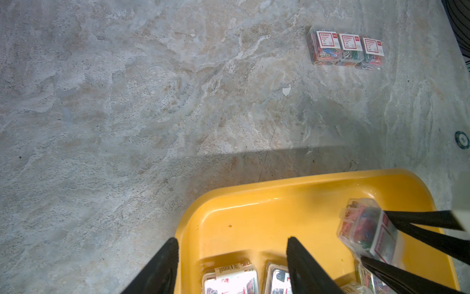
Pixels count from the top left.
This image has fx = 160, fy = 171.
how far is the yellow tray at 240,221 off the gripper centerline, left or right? 0.5 in right
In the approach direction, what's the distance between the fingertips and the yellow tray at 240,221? 4.1 in
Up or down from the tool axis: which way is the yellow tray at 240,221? down
